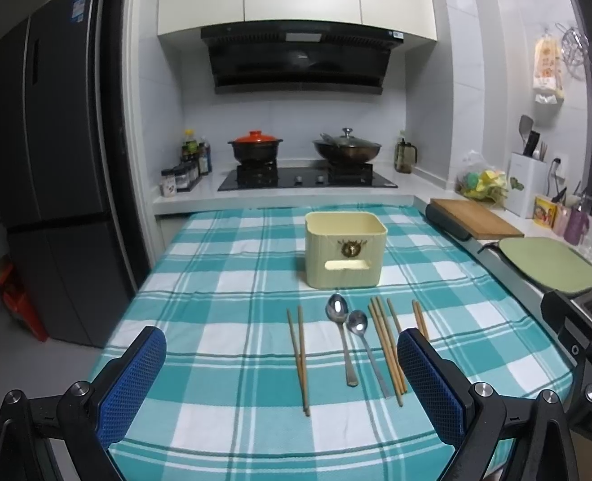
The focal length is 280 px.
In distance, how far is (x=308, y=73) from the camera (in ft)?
3.978

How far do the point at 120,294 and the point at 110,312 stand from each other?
15.1cm

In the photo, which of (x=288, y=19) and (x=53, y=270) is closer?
(x=288, y=19)

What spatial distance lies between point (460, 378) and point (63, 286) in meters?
1.544

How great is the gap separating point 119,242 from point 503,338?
4.062 ft

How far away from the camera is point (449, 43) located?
849 mm

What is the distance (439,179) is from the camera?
116.1 centimetres

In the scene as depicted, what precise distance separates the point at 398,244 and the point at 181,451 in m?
0.708

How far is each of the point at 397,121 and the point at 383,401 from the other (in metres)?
1.521

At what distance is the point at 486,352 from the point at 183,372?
506 mm

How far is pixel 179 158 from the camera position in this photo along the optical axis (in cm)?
126.5

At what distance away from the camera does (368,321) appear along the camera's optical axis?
1.562 feet

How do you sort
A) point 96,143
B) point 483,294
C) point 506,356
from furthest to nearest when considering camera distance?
point 96,143, point 483,294, point 506,356

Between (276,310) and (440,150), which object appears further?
(440,150)

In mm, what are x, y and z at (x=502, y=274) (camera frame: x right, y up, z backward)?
(507, -77, -536)

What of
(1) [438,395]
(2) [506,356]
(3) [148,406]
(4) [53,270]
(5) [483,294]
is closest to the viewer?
(1) [438,395]

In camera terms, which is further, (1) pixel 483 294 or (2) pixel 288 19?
(2) pixel 288 19

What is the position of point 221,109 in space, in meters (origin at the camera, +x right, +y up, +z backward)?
(-0.395, 0.714, -1.350)

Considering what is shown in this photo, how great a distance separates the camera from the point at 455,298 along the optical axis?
521 mm

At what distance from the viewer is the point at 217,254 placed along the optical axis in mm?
703

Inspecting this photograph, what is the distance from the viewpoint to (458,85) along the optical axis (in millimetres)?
916

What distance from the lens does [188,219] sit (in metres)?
0.941

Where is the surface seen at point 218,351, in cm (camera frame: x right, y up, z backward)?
(-12.4, -17.7, -40.7)
